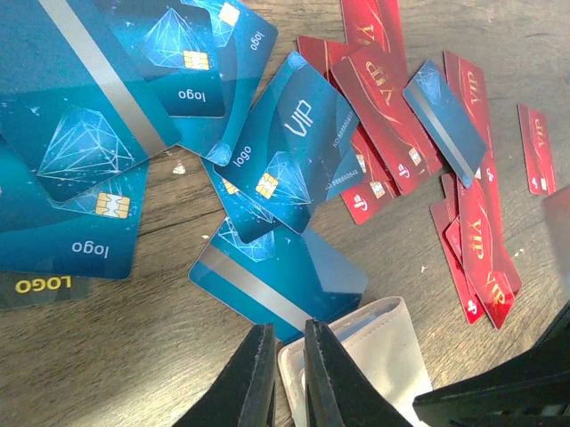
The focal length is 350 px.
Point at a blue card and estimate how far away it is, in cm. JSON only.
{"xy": [294, 162], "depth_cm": 17.5}
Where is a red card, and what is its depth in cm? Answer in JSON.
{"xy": [533, 120], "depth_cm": 33.4}
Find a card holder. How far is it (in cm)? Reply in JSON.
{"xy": [377, 334], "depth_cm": 16.7}
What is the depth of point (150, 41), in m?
0.15
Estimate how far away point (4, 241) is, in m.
0.11
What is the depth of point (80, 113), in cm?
12.9
